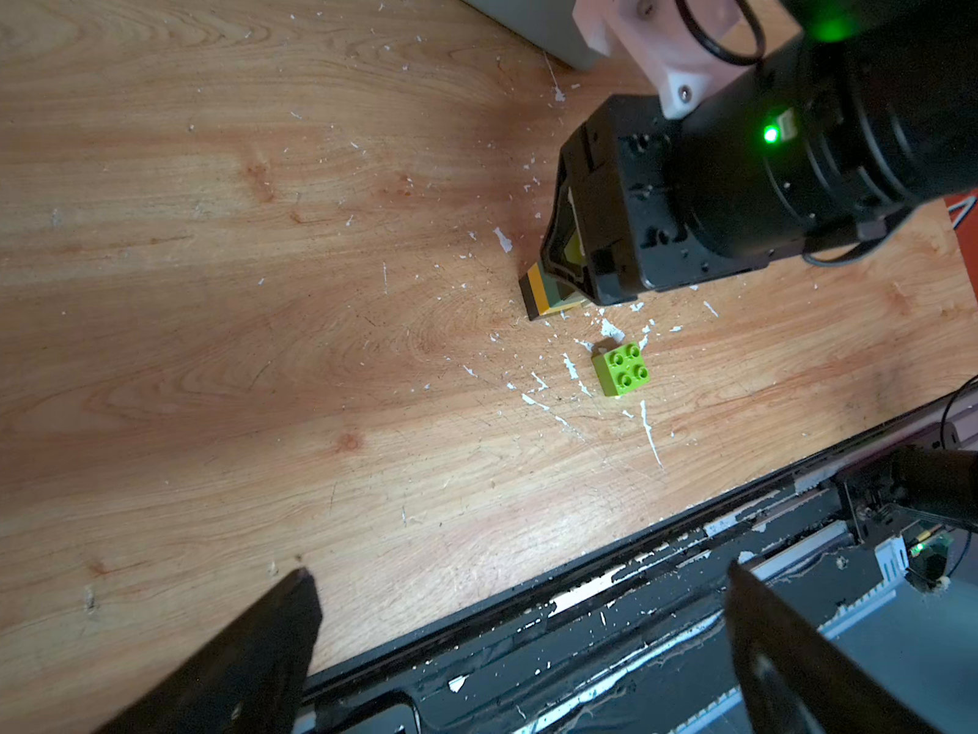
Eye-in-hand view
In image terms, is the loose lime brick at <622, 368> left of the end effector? Nope
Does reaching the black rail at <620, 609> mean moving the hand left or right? That's right.
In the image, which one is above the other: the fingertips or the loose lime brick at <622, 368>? The loose lime brick at <622, 368> appears above the fingertips in the image.
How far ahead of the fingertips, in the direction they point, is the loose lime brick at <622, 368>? 21.0 cm more.
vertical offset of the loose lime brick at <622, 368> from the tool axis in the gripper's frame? Move the gripper 6.0 cm down.
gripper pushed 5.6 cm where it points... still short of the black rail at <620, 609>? Yep
